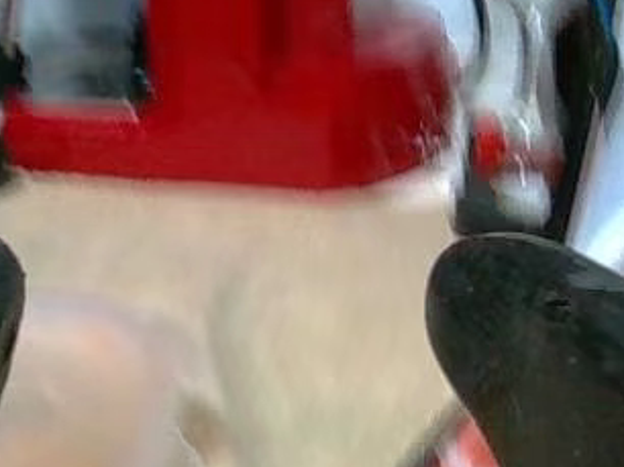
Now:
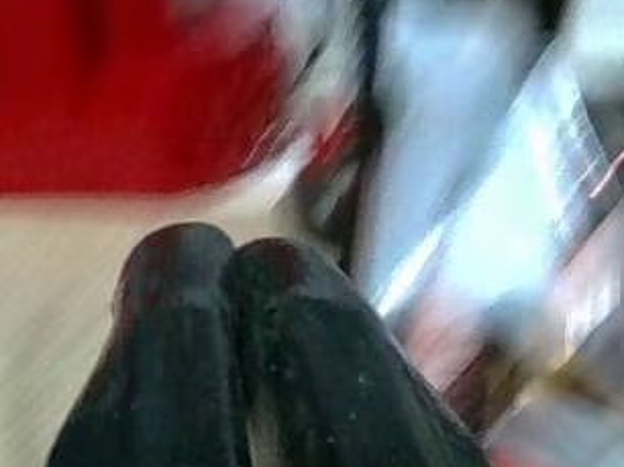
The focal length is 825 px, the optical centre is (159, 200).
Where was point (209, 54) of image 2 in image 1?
[382, 63]
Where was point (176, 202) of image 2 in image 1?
[346, 195]
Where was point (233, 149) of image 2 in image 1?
[399, 155]
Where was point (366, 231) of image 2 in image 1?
[584, 198]
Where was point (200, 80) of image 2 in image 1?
[377, 86]
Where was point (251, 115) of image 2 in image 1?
[419, 124]
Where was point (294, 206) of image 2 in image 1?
[466, 206]
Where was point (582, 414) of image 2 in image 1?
out of view
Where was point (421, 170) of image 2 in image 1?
out of view
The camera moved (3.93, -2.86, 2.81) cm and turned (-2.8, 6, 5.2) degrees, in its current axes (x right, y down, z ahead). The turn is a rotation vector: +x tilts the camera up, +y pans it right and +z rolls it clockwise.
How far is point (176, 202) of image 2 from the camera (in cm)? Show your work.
In image 1: (346, 195)
Lens distortion: small
With the camera's turn undone = (346, 195) rotated by (2.8, -6, -5.2) degrees = (254, 142)
Shift in x = 254 - 176 = 78 px
Pixels from centre = 254 - 159 = 95 px
Depth = (focal length * move right - pixels from centre * move ahead) / shift = (825 * 3.93 - 95 * 2.81) / 78 = (3242.25 - 266.95) / 78 = 2975.3 / 78 = 38.1 cm
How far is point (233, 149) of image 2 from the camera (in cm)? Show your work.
In image 1: (399, 155)
Lens distortion: small
With the camera's turn undone = (399, 155) rotated by (2.8, -6, -5.2) degrees = (302, 99)
Shift in x = 302 - 233 = 69 px
Pixels from centre = 302 - 159 = 143 px
Depth = (focal length * move right - pixels from centre * move ahead) / shift = (825 * 3.93 - 143 * 2.81) / 69 = (3242.25 - 401.83) / 69 = 2840.42 / 69 = 41.2 cm
